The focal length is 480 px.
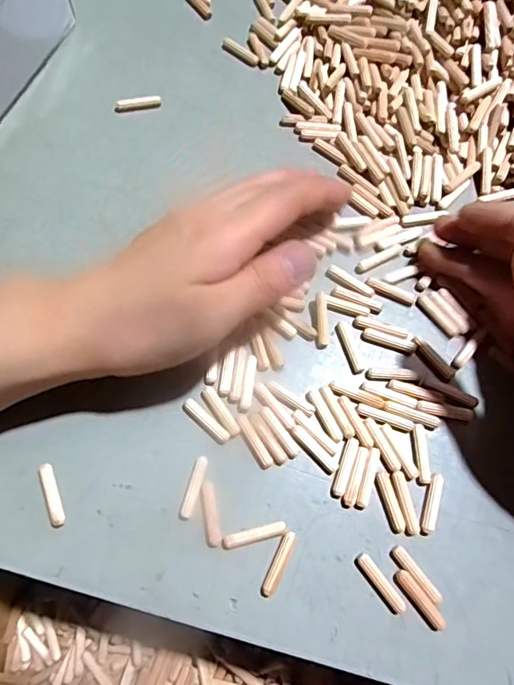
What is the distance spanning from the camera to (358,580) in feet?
0.748

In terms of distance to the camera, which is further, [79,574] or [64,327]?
[79,574]

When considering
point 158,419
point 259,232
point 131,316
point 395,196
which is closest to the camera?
point 131,316

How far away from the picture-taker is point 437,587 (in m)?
0.228

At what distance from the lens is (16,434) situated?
0.242m

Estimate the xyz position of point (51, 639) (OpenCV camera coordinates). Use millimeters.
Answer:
(-138, 199, 324)

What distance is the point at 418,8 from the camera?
31.4 cm

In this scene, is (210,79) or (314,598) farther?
(210,79)

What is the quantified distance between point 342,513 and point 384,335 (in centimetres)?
9.6

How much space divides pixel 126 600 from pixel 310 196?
0.210 metres

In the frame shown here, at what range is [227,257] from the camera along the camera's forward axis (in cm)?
21.3

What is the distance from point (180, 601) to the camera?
0.222 meters

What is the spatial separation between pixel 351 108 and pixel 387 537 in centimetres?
25.6

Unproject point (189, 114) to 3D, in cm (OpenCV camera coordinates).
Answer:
(-4.4, -15.0, 31.8)

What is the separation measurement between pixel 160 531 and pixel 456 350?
0.599 ft

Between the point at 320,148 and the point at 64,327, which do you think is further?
the point at 320,148

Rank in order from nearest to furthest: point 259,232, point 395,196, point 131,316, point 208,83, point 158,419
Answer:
point 131,316, point 259,232, point 158,419, point 395,196, point 208,83

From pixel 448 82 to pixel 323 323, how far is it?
0.623 feet

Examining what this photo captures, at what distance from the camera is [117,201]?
0.939ft

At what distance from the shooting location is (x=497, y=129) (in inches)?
12.08

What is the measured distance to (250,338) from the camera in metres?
0.259

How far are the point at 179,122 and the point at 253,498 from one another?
0.238 metres

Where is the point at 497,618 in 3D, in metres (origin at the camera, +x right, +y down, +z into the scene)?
(0.113, 0.129, 0.226)
